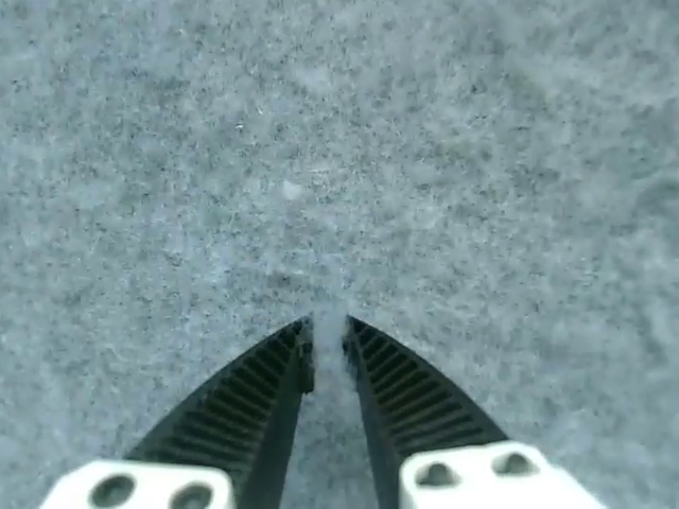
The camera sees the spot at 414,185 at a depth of 132 millimetres.
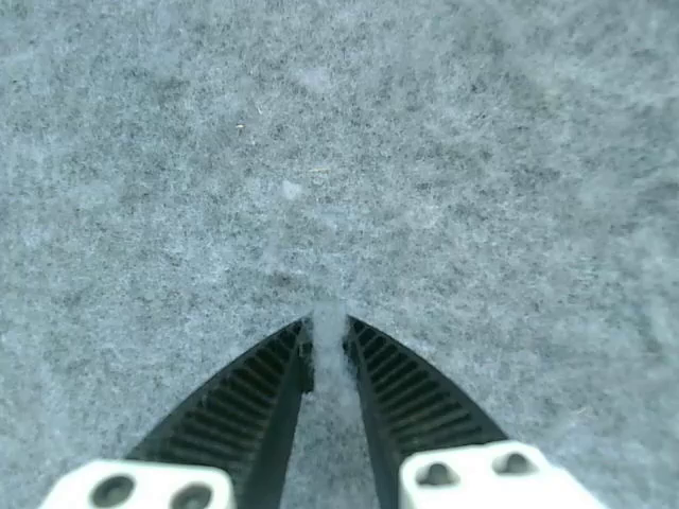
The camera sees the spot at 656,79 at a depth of 119 millimetres.
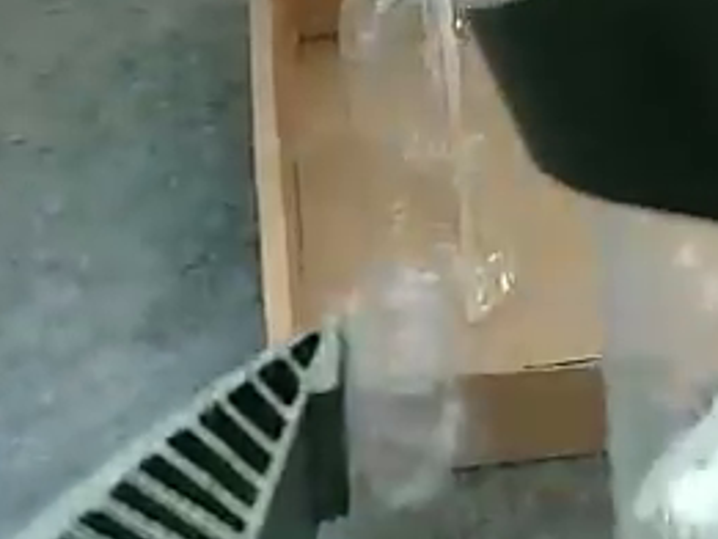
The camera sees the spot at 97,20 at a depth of 379 millimetres.
